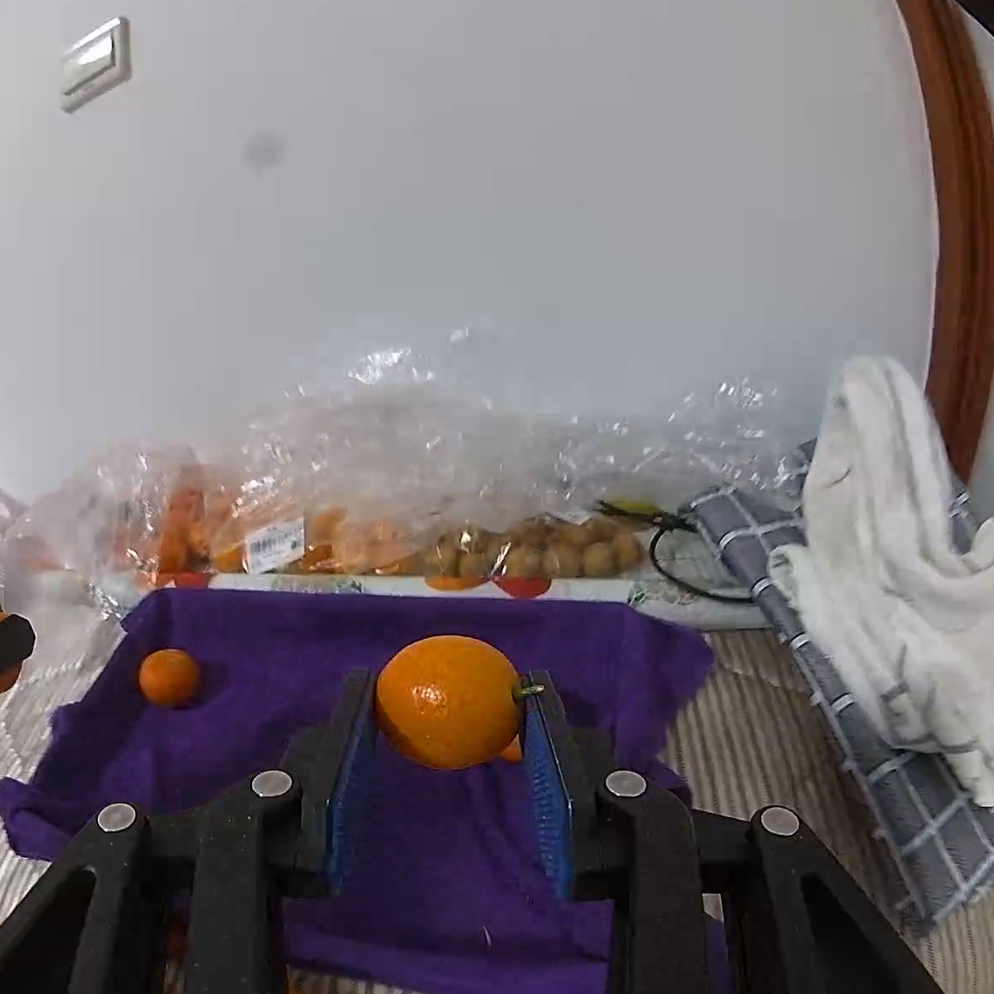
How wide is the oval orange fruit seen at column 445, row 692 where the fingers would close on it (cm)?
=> 3.0 centimetres
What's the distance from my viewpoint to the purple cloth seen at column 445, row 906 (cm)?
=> 19.0 centimetres
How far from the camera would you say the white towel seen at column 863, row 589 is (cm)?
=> 21.0 centimetres
